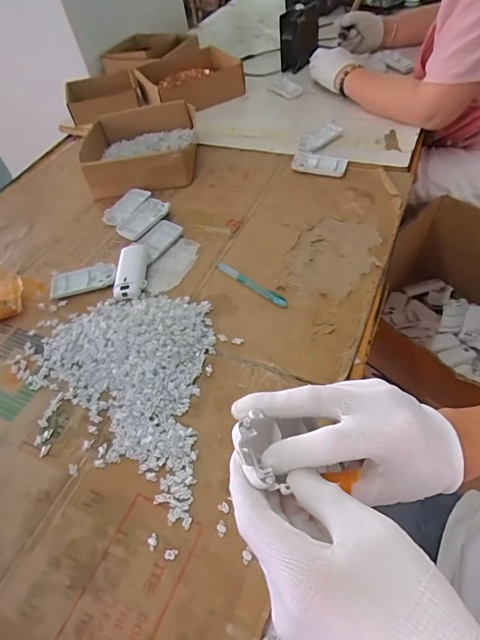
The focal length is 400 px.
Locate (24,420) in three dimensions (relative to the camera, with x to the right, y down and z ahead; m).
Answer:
(-0.251, 0.117, 0.469)

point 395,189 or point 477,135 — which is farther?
point 477,135

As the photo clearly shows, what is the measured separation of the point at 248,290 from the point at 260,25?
96.8 cm

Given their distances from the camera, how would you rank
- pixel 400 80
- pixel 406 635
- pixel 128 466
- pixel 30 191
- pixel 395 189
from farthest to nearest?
1. pixel 30 191
2. pixel 400 80
3. pixel 395 189
4. pixel 128 466
5. pixel 406 635

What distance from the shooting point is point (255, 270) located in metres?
0.572

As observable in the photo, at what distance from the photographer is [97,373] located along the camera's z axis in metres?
0.489

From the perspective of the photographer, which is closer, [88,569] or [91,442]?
[88,569]

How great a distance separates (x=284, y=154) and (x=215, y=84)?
29.5 cm

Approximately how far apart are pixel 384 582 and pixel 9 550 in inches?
14.25

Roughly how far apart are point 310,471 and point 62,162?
868 mm

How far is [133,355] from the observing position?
482mm

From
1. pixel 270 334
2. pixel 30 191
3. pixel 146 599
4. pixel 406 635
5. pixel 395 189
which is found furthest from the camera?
pixel 30 191

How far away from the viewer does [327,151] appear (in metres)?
0.716

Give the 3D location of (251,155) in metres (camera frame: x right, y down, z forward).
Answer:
(0.023, -0.311, 0.761)

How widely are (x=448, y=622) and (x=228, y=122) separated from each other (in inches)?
32.75

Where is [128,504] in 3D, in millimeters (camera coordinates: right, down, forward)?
(-111, 183, 401)

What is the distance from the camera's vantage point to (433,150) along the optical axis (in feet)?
2.668

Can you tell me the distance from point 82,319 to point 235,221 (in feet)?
0.910

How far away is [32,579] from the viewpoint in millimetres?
368

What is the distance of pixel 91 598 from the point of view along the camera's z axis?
0.357 metres

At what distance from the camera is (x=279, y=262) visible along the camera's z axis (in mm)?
581

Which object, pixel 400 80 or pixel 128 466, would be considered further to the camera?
pixel 400 80

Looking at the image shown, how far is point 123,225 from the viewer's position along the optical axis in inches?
25.33
